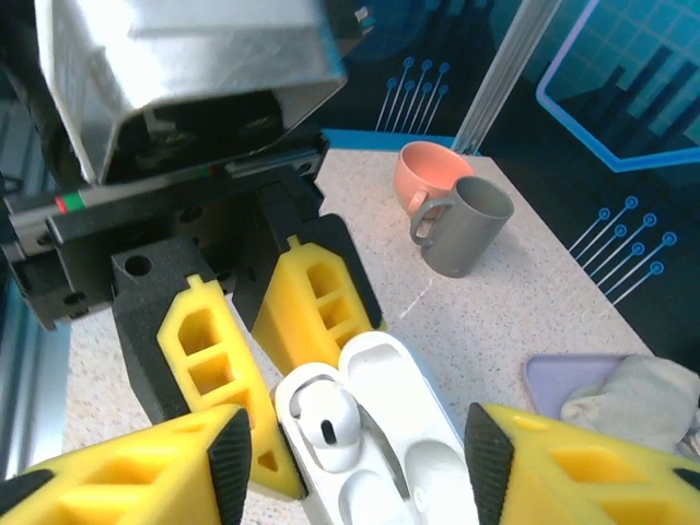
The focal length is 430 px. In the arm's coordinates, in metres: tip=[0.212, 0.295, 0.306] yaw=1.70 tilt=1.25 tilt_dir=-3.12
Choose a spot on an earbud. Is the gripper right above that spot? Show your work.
Earbud: pixel (329, 415)
Spot straight below the gripper: (334, 460)
Gap right in the image ~ -0.003 m
Gap up in the image ~ 0.008 m
Image right, in the arm's axes = (cos(yaw), sin(yaw)) = (cos(1.70), sin(1.70)) = (-0.129, 0.992)
Image up, in the arm's axes = (-sin(yaw), cos(yaw)) = (-0.992, -0.129)
Move = gap right * image right + gap up * image up = -0.003 * (-0.129, 0.992) + 0.008 * (-0.992, -0.129) = (-0.008, -0.004) m
New position = tip + move = (0.212, 0.295) + (-0.008, -0.004) = (0.204, 0.291) m
Distance to move = sqrt((-0.008)**2 + (-0.004)**2) = 0.009 m
Lined up (within 0.02 m)? 0.009 < 0.02, so yes
